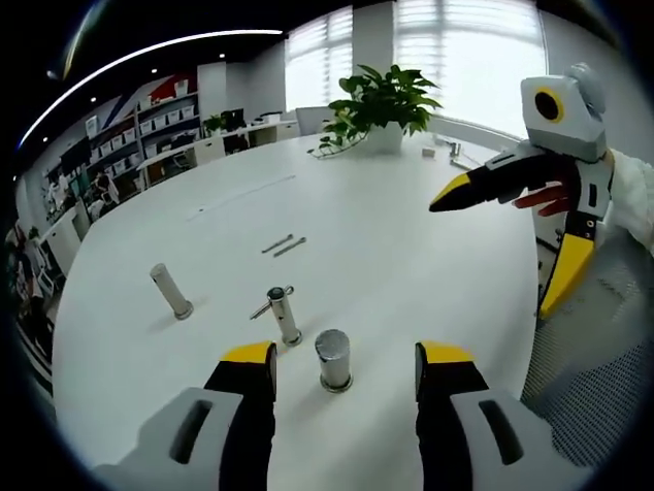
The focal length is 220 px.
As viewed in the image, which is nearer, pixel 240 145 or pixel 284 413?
pixel 284 413

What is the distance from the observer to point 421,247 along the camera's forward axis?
0.927 feet

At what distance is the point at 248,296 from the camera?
226 mm

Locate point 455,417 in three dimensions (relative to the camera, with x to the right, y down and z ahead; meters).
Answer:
(0.041, 0.056, 0.045)

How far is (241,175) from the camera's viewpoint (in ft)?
1.951

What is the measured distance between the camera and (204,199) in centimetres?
47.3

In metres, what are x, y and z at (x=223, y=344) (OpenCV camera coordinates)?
(-0.101, 0.093, 0.177)

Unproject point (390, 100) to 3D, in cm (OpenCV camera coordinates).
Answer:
(20.8, -50.1, 60.8)

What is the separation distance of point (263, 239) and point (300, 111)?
1493 mm

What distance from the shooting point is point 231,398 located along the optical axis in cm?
5.6

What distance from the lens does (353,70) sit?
2223 mm

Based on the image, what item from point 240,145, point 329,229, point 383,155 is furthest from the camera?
point 240,145

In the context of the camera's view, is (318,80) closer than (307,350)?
No

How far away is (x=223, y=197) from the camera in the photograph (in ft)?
1.536

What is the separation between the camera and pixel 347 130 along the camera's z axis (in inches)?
26.89

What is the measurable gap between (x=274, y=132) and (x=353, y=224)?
9.963 feet

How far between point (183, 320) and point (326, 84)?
141.77 inches

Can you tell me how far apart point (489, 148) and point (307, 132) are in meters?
1.733

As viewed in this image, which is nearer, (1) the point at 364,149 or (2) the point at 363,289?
(2) the point at 363,289

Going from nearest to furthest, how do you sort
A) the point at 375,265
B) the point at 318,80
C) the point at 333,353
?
1. the point at 333,353
2. the point at 375,265
3. the point at 318,80

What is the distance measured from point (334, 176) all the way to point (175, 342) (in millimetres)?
479

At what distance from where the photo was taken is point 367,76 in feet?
1.972

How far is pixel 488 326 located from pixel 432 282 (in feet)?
0.278
